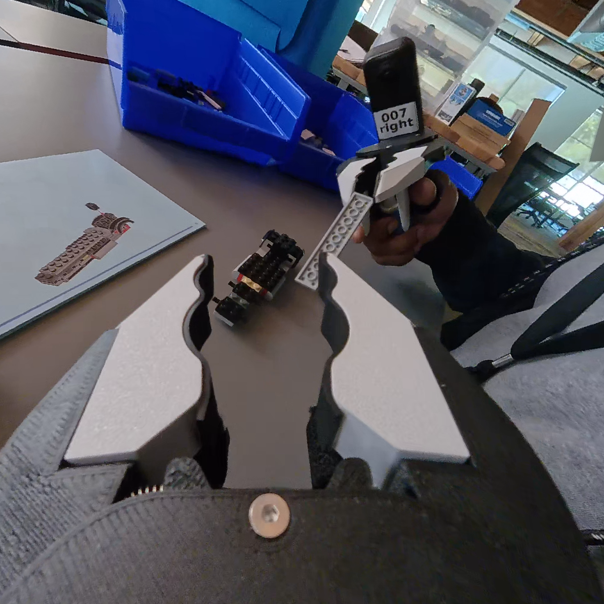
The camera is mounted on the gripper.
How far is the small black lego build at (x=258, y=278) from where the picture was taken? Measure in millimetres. Roughly 260mm.
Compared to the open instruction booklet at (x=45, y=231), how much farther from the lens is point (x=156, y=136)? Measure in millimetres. About 165mm further away.
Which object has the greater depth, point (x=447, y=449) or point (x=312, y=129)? Point (x=312, y=129) is further.
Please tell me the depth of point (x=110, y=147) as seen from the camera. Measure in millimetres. Point (x=110, y=147) sits about 302mm away.
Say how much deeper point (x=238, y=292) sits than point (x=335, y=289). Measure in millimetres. 129mm behind.
